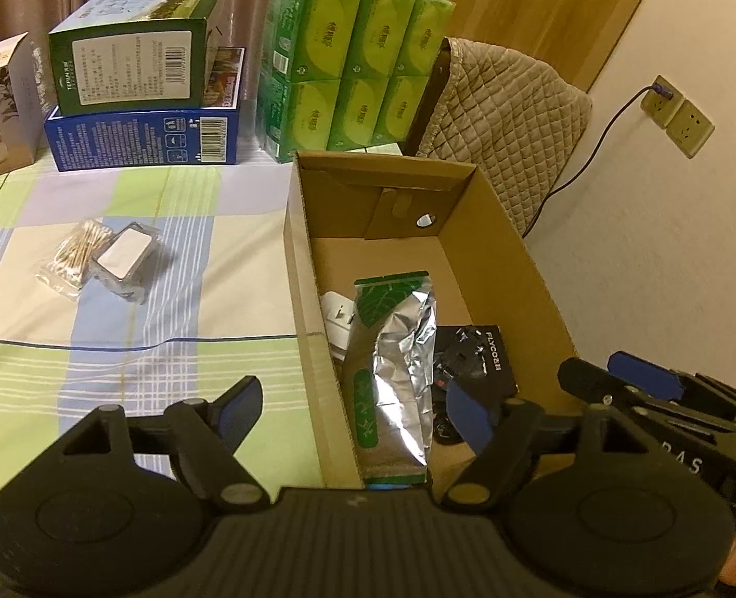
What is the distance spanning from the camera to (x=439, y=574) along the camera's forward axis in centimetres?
4.3

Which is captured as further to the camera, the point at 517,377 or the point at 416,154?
the point at 416,154

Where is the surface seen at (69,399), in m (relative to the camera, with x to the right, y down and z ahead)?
(-0.286, 0.100, 0.283)

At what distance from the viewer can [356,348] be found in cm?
33.1

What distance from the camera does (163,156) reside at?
45.5cm

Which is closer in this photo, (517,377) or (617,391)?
(617,391)

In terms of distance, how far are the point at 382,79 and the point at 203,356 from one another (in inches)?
17.19

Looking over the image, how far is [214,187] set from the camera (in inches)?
18.53

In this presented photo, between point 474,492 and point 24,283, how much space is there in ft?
1.621

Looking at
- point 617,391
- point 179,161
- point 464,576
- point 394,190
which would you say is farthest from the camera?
point 179,161

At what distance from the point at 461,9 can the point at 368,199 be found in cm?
42.7

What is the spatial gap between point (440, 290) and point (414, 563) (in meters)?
0.441

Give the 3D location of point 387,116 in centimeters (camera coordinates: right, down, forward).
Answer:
(3.3, -28.8, 56.7)

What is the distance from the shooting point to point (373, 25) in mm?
403

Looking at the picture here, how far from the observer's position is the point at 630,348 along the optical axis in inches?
27.47

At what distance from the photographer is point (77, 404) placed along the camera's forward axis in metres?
0.285

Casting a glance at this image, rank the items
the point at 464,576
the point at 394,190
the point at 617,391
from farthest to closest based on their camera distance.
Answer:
the point at 394,190
the point at 617,391
the point at 464,576

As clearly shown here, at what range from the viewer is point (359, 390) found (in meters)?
0.305

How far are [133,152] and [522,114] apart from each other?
703 mm

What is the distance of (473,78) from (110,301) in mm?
655

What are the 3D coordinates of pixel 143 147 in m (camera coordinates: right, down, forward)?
(-0.300, -0.202, 0.431)

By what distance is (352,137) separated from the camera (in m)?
0.563

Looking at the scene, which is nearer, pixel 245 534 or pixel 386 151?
pixel 245 534
